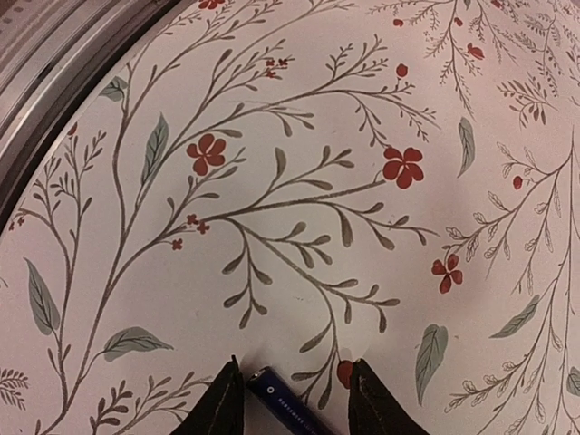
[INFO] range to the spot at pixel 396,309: 4.1 in
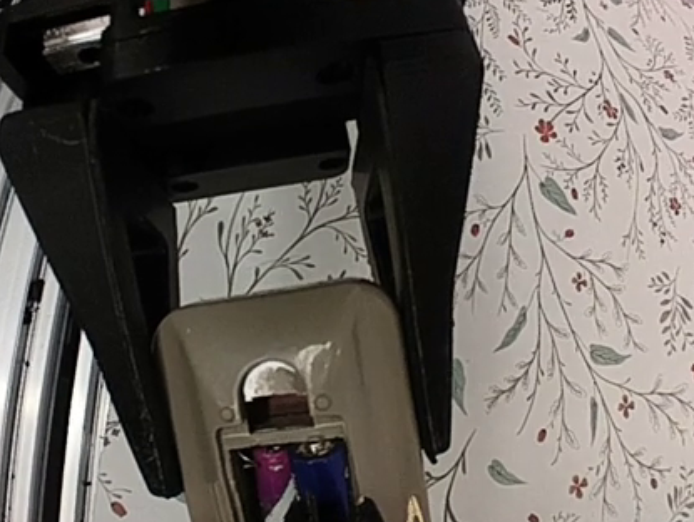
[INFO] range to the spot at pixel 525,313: 13.0 in
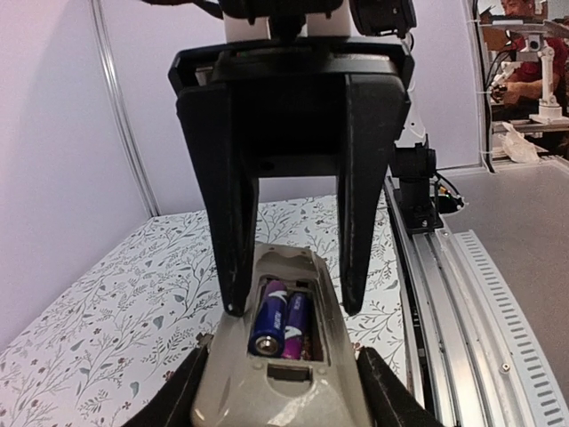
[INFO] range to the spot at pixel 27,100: 20.4 in
